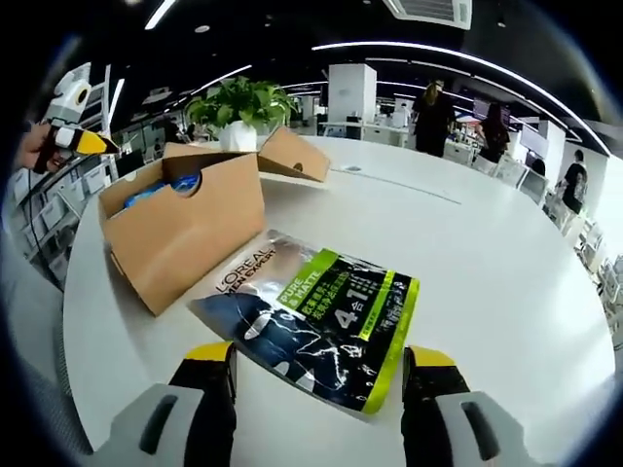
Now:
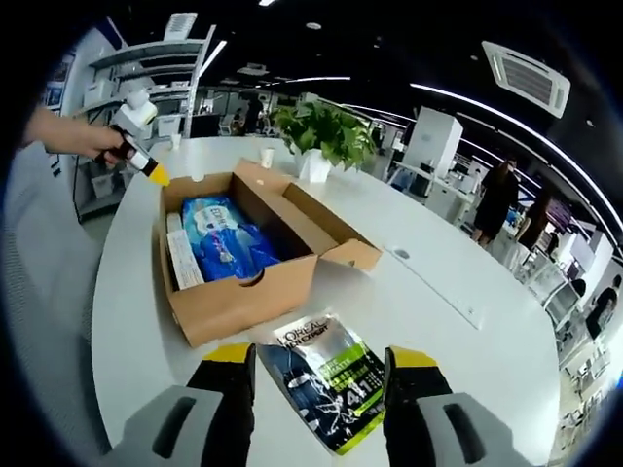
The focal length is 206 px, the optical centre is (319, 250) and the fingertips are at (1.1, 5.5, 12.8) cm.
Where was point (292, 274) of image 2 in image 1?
[235, 179]
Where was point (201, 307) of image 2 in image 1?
[141, 238]
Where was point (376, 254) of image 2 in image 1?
[323, 159]
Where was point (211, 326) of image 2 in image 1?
[165, 264]
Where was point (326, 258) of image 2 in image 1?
[266, 156]
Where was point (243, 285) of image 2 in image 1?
[183, 197]
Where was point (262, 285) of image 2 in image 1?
[204, 195]
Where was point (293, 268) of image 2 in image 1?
[233, 169]
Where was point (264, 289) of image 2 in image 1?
[209, 201]
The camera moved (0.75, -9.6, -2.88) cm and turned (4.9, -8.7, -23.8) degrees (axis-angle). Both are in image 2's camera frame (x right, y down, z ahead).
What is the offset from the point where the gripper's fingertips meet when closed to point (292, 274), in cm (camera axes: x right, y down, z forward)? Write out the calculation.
In image 1: (235, 179)
Lens distortion: too large to triangulate
Depth by eye ≈ 21.0 cm
Right of the camera = (x - centre x) × depth / focal length = (292 - 319) × 21.0 / 206 = -2.8 cm
Down from the camera = (y - centre y) × depth / focal length = (274 - 250) × 21.0 / 206 = 2.4 cm
Offset = (right, down, depth) - fingertips = (-2.8, 2.4, 21.0) - (1.1, 5.5, 12.8) = (-3.9, -3.1, 8.2) cm
Would closing now pinch that exact spot? no
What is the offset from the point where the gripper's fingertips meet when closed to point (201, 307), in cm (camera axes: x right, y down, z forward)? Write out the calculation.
In image 1: (141, 238)
Lens distortion: too large to triangulate
Depth by eye ≈ 15.4 cm
Right of the camera ≈ -10.4 cm
Down from the camera ≈ 5.0 cm
Offset = (right, down, depth) - fingertips = (-10.4, 5.0, 15.4) - (1.1, 5.5, 12.8) = (-11.5, -0.5, 2.6) cm
Would closing now pinch that exact spot? no
